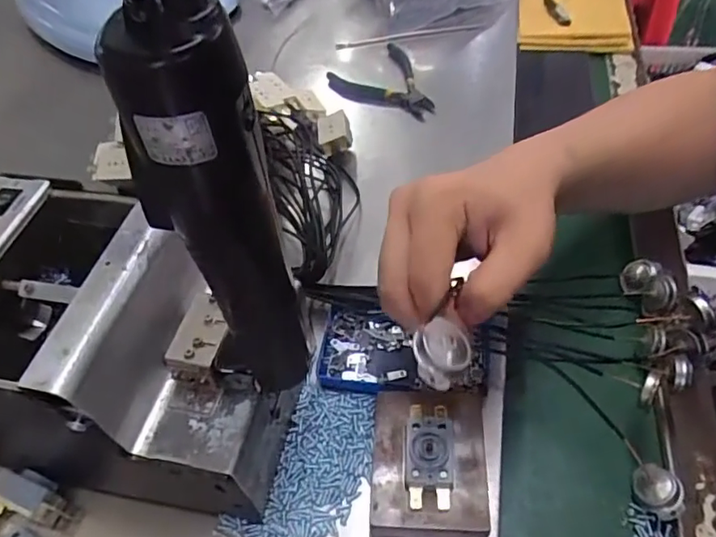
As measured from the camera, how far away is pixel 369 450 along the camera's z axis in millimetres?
349

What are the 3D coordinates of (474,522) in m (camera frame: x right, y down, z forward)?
(0.062, 0.134, 0.296)

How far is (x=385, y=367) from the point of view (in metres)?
0.385

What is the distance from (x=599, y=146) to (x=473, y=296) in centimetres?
16.5

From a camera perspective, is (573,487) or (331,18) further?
(331,18)

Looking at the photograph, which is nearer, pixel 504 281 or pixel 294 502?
pixel 504 281

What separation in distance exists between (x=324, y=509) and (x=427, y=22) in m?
0.553

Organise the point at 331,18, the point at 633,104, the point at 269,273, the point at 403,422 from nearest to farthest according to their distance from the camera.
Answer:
the point at 269,273 → the point at 403,422 → the point at 633,104 → the point at 331,18

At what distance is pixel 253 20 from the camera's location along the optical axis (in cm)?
71.9

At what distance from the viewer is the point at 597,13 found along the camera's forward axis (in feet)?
2.459

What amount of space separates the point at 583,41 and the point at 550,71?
3.07 inches

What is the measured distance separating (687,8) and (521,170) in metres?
1.822

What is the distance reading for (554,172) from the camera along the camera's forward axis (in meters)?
0.324

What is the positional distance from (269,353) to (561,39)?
573mm

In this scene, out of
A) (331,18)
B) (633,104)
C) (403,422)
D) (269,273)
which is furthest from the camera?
(331,18)

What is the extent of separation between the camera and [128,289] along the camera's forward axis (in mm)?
268

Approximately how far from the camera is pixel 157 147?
161 mm

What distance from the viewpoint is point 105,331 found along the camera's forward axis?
0.253 m

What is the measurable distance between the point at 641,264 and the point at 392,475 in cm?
25.6

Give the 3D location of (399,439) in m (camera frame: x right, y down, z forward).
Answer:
(0.024, 0.101, 0.328)

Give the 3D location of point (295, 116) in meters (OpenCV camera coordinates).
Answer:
(-0.060, -0.147, 0.538)

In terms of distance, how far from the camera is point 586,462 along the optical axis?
363 mm

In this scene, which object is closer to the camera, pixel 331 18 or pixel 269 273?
pixel 269 273
